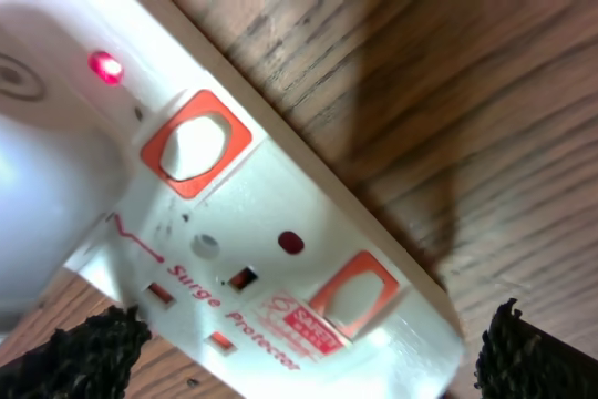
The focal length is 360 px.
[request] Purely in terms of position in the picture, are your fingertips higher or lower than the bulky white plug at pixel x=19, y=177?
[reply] Lower
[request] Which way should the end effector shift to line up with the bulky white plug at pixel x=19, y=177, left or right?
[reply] Left
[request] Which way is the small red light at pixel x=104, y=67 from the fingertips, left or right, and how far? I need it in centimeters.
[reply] Left: 4.3 cm
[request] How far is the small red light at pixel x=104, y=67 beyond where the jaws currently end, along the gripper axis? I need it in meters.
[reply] 0.005 m
